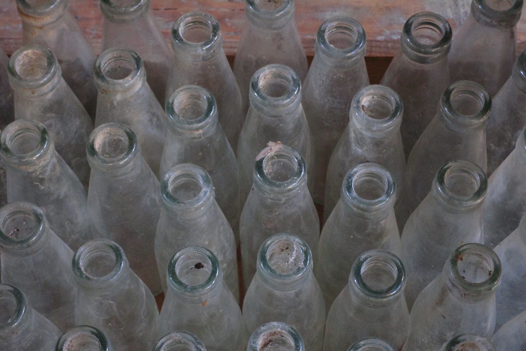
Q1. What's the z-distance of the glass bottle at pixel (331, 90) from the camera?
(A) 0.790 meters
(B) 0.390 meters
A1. (A) 0.790 meters

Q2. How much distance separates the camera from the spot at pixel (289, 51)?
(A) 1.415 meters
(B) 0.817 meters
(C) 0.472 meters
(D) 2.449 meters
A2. (B) 0.817 meters

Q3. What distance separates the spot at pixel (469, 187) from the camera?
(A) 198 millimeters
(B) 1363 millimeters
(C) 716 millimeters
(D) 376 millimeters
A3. (C) 716 millimeters

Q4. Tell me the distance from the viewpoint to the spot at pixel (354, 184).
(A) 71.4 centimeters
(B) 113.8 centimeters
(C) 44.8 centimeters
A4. (A) 71.4 centimeters

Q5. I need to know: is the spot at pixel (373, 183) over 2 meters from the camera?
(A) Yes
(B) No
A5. (B) No

